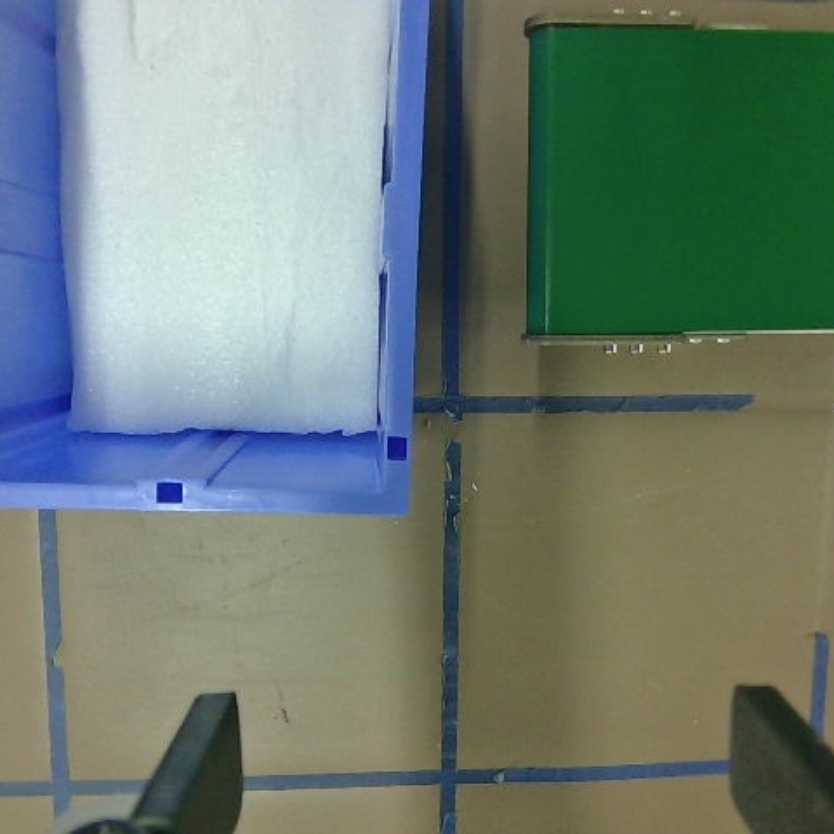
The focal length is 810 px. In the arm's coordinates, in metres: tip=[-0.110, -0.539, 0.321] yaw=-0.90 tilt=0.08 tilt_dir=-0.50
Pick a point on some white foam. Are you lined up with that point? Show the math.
White foam: at (225, 120)
Going straight down, the gripper lands at: (403, 471)
Offset right in the picture ≈ -0.092 m
Offset up in the picture ≈ 0.194 m
Picture right, in the arm's axes = (cos(yaw), sin(yaw)) = (cos(-0.90), sin(-0.90)) = (0.622, -0.783)
Picture up, in the arm's axes = (-sin(yaw), cos(yaw)) = (0.783, 0.622)
Move = offset right * picture right + offset up * picture up = -0.092 * (0.622, -0.783) + 0.194 * (0.783, 0.622) = (0.095, 0.193) m
Target = tip + move = (-0.110, -0.539) + (0.095, 0.193) = (-0.015, -0.346) m
Length of the move = sqrt(0.095^2 + 0.193^2) = 0.215 m
Lined up (within 0.02 m)? 0.215 >= 0.02, so no
